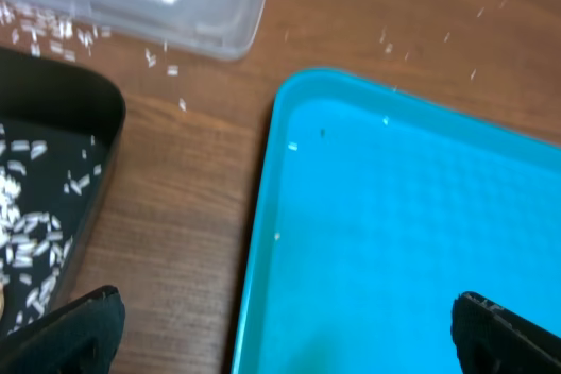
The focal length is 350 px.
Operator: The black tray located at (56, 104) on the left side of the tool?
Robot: yes
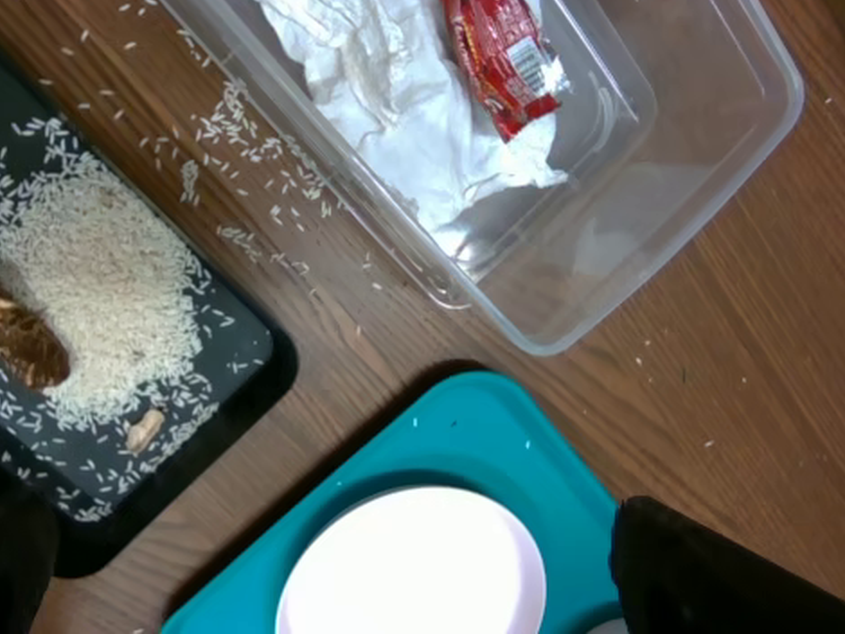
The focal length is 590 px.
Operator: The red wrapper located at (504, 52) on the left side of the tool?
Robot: no
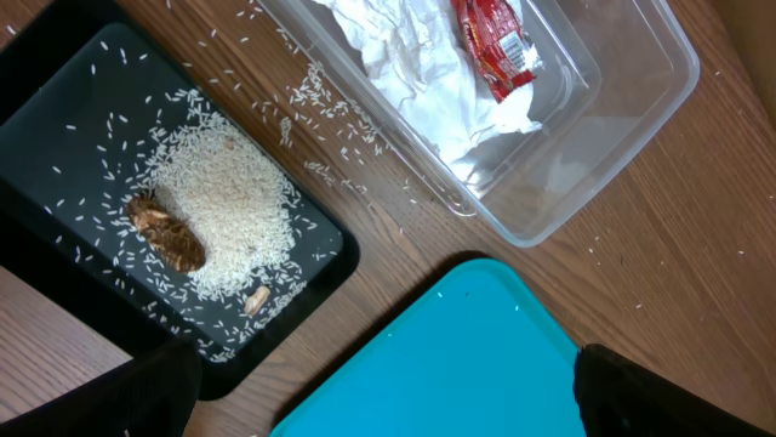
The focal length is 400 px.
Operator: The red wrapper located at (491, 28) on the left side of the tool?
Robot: no
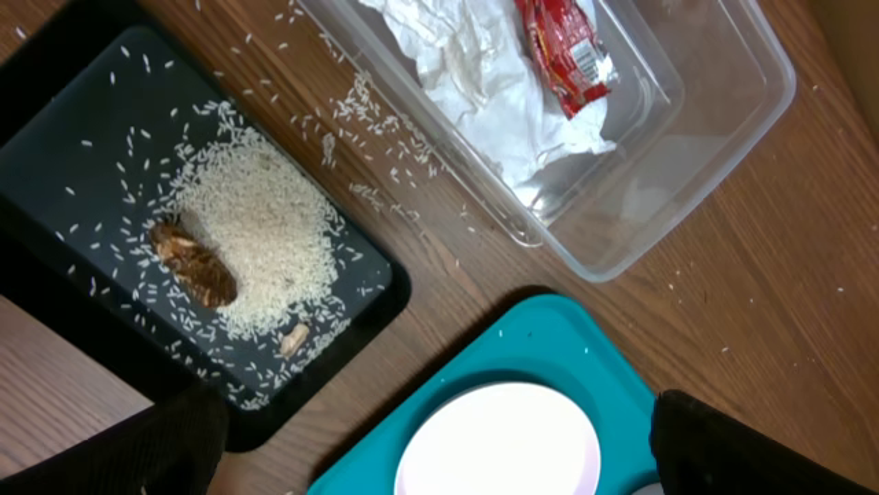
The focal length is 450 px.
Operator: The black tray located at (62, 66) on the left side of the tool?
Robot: yes
